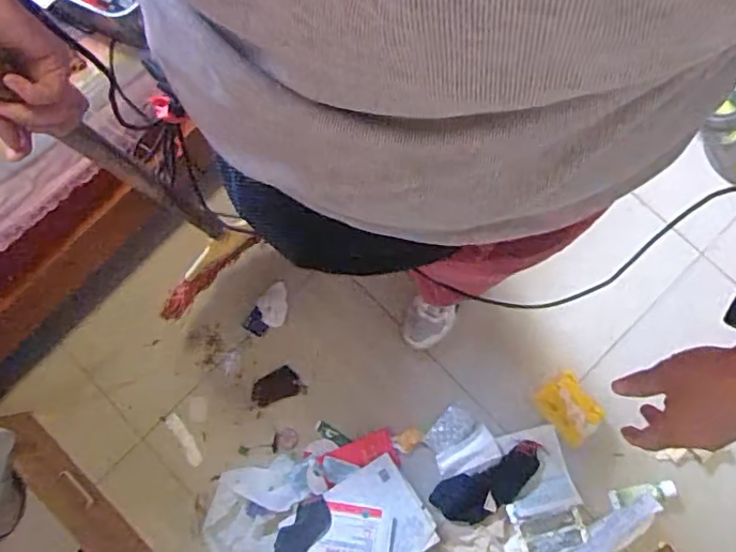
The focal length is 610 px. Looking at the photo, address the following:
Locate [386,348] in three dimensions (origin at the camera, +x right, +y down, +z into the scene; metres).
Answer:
(0.044, 0.168, 1.424)

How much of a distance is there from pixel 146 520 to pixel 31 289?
0.559 metres

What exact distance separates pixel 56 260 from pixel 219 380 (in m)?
0.438

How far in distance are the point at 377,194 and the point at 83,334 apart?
1350mm

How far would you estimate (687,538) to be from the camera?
1296 mm

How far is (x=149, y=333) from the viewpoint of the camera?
143.3 cm

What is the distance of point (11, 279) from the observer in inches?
45.99

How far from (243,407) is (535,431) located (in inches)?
25.94

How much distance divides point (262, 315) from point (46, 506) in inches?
23.99

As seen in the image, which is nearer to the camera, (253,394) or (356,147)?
(356,147)

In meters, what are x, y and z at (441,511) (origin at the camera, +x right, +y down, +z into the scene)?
(0.157, 0.504, 1.306)

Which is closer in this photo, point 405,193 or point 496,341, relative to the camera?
point 405,193

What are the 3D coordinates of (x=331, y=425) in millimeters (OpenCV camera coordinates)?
(-83, 336, 1376)

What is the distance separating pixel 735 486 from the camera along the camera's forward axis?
1.323 meters

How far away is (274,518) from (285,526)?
0.100 feet

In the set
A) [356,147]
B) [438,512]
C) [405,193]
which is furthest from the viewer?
[438,512]

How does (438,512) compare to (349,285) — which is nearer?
(438,512)

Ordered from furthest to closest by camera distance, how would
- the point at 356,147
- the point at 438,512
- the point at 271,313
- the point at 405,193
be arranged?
the point at 271,313 → the point at 438,512 → the point at 405,193 → the point at 356,147

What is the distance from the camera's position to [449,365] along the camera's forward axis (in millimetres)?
1398

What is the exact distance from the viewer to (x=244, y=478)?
135.4cm

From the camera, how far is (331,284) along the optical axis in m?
1.457

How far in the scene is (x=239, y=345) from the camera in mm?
1430

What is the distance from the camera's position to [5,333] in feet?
4.137
